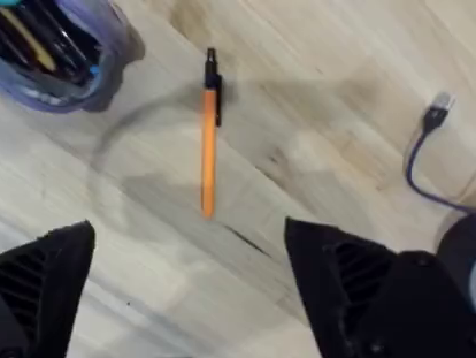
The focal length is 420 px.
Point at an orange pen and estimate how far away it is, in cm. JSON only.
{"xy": [213, 80], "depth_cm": 34.6}
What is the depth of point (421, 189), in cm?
39.0
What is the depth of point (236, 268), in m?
0.403
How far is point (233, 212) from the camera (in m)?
0.387
